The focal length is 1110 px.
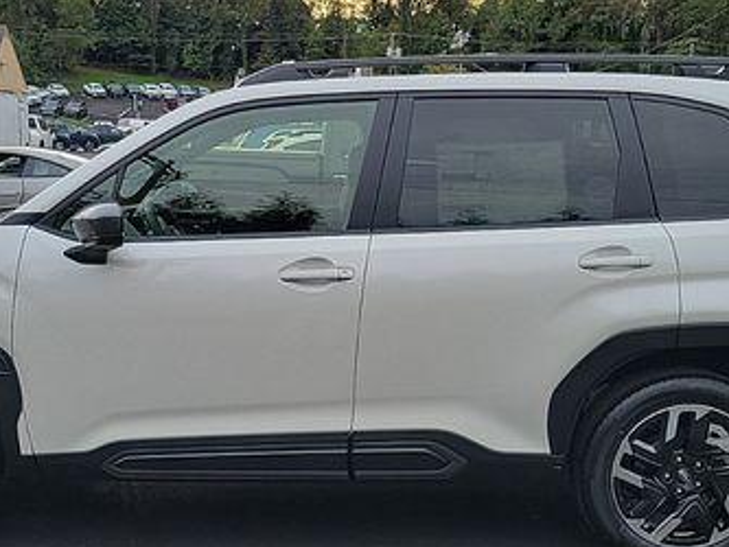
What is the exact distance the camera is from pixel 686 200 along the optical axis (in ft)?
14.3

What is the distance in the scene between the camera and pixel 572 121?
14.5 ft

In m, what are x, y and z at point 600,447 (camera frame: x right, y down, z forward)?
(0.90, 0.67, 4.26)

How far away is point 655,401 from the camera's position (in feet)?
13.9

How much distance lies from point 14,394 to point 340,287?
4.31 ft

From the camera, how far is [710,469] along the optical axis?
4.29m

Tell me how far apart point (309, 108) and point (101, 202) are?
0.89 metres

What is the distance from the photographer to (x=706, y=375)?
4.31 metres

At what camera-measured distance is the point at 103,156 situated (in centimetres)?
440

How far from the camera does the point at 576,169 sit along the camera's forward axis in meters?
4.37

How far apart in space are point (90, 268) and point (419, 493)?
1997 millimetres

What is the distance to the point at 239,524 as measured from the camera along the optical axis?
474 cm

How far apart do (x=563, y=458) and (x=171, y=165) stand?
6.24 ft

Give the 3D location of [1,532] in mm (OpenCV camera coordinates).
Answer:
(-1534, 1093, 4571)

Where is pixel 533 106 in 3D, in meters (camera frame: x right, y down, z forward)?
(0.65, -0.65, 4.42)

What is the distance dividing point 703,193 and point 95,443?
2524 mm

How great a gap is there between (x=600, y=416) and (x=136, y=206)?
1.97 m

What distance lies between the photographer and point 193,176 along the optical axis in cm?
433

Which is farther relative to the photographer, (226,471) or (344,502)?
(344,502)
